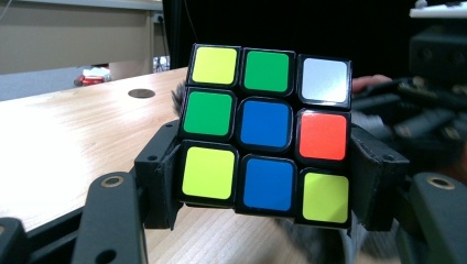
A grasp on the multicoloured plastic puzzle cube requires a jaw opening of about 0.063 m.
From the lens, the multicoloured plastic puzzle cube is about 0.091 m away.
